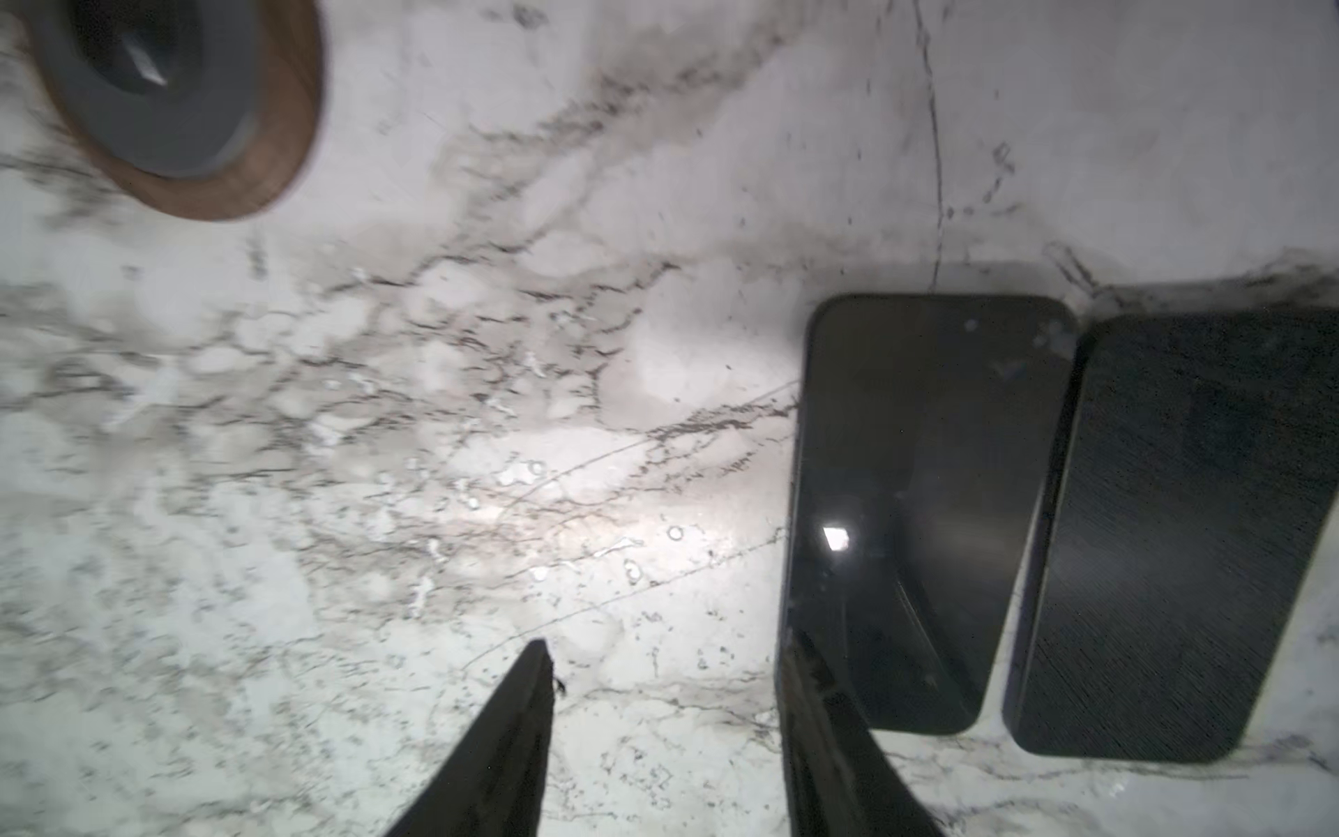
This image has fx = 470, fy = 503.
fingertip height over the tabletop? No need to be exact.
The fingertips are 0.07 m off the tabletop.
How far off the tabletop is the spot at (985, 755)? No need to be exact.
Relative to the tabletop, the height of the spot at (985, 755) is 0.00 m.
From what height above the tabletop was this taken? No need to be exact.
The camera is 0.15 m above the tabletop.
